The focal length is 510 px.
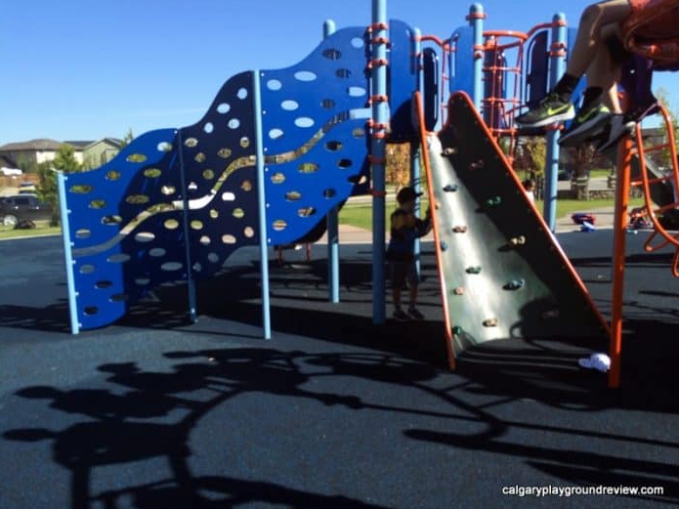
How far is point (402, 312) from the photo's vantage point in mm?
6532

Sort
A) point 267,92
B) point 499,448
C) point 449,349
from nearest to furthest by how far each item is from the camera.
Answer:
point 499,448 → point 449,349 → point 267,92

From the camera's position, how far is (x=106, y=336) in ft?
20.3

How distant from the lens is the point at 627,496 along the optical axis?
9.16 ft

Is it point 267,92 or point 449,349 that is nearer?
point 449,349

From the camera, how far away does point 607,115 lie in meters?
3.36

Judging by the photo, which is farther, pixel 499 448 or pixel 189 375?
pixel 189 375

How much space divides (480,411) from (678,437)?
127 centimetres

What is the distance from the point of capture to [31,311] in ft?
26.0

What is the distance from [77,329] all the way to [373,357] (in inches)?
149

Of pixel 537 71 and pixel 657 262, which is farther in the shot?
pixel 657 262

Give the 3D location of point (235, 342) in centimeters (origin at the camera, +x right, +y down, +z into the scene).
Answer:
(-117, 99, 578)

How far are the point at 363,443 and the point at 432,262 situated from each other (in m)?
7.77

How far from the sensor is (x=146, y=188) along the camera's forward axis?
626 centimetres

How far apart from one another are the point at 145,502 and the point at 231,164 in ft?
13.6

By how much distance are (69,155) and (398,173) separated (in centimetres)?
1917

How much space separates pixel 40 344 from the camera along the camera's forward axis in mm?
5981

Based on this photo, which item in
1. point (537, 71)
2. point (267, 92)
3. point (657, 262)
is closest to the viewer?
point (267, 92)

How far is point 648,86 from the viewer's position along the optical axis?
364cm

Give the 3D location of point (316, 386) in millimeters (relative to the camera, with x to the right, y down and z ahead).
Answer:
(-203, 1141, 4426)

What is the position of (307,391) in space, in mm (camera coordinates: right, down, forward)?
(-272, 1156, 4324)

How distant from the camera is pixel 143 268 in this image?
6353 millimetres

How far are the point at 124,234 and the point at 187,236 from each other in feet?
3.44
